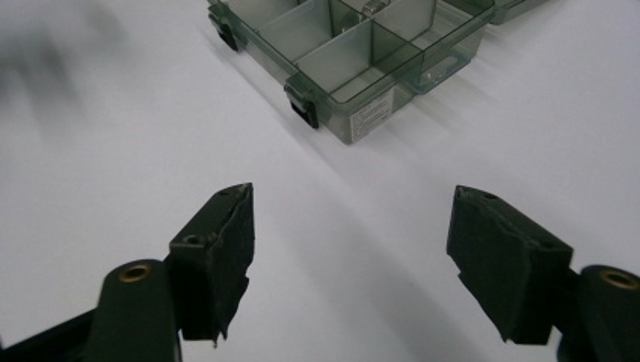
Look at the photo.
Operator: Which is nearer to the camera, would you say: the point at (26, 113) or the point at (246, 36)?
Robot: The point at (246, 36).
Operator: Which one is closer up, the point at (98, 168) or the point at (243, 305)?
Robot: The point at (243, 305).
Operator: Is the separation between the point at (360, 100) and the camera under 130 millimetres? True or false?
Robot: False.
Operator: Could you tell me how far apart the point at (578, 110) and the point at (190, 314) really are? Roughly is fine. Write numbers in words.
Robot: Two hundred thirty-seven millimetres.
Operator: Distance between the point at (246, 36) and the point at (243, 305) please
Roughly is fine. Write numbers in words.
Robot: One hundred ninety-three millimetres.
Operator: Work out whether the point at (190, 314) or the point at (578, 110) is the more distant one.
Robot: The point at (578, 110).
